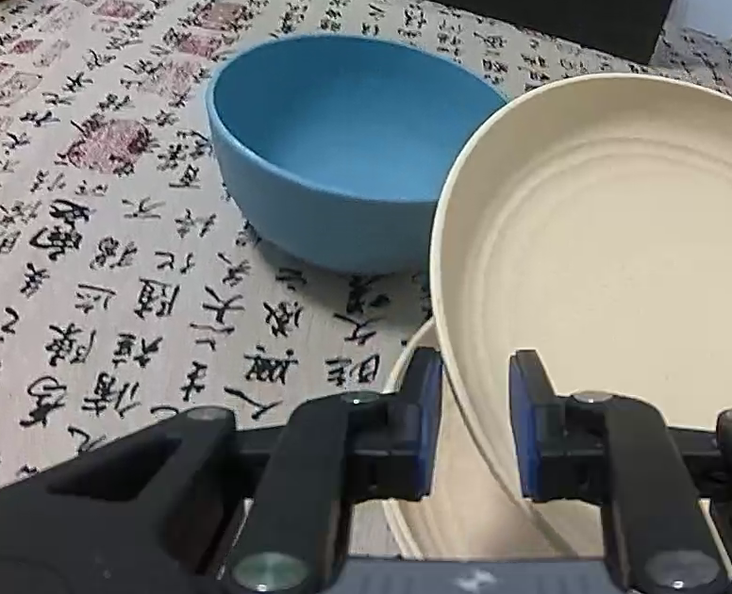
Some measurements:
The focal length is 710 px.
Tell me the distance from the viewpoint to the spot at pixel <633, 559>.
6.2 centimetres
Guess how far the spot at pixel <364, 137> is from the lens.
39.5 centimetres
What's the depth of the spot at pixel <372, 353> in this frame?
31.4 centimetres
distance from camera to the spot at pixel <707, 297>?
20.9 centimetres
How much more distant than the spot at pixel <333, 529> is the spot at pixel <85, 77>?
37.2 centimetres
